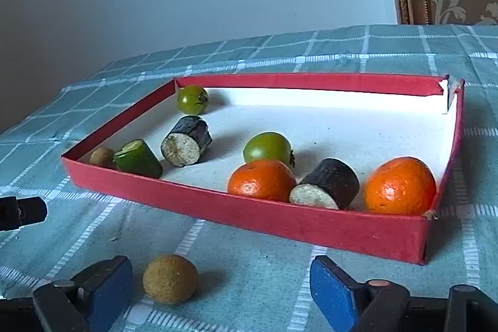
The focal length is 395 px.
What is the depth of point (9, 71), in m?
1.041
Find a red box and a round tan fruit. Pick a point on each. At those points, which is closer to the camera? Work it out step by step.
Red box: pixel (278, 221), depth ≈ 23.2 cm
Round tan fruit: pixel (170, 278), depth ≈ 20.9 cm
Depths: 20.9 < 23.2
Closer: round tan fruit
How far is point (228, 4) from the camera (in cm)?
88.8
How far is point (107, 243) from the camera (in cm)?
28.5
